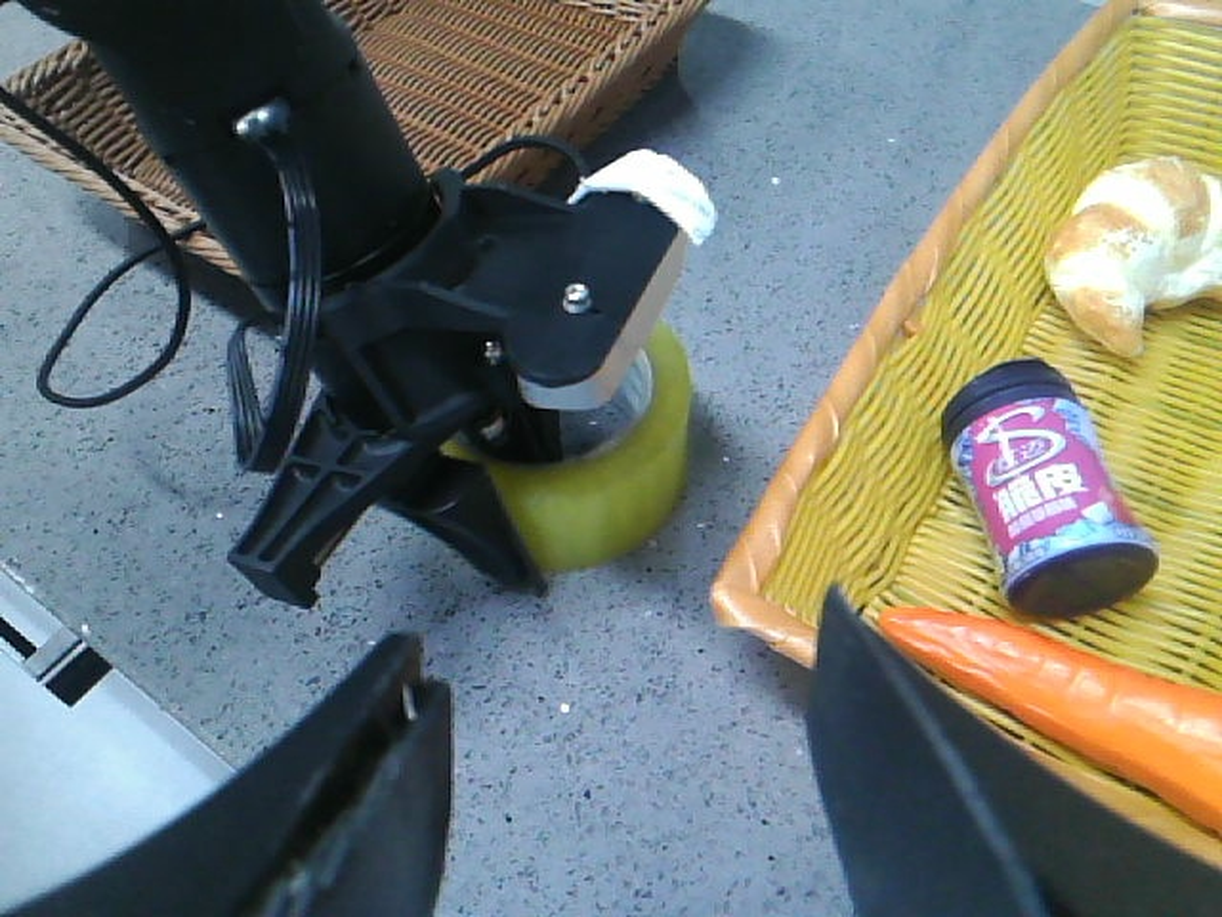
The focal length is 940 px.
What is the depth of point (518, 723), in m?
0.318
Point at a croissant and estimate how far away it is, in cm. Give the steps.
Position in the image: (1138, 247)
Endpoints: (1096, 179), (1182, 303)
Size in pixels = sqrt((1182 - 1096)^2 + (303 - 179)^2) = 151 px
Actual size ≈ 6.2 cm
Distance = focal length * actual size / size in pixels = 940 * 6.2 / 151 = 38.6 cm
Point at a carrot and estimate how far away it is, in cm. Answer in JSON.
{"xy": [1152, 730], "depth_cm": 27.0}
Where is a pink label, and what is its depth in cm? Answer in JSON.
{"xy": [1028, 459], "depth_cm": 31.4}
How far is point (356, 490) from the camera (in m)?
0.257
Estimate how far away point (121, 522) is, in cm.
37.6
